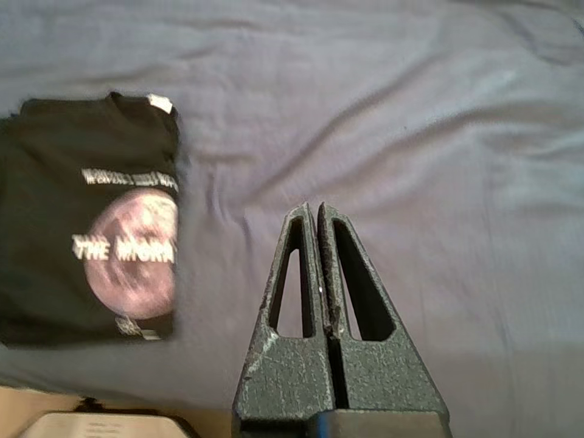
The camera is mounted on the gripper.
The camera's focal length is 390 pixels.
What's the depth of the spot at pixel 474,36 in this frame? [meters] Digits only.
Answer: 0.594
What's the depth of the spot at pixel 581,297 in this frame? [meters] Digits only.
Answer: 0.412
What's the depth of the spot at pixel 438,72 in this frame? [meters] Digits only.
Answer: 0.561
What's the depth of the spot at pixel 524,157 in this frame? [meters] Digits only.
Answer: 0.490
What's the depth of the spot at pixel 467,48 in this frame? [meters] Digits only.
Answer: 0.583
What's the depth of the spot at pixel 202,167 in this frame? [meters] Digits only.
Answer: 0.491
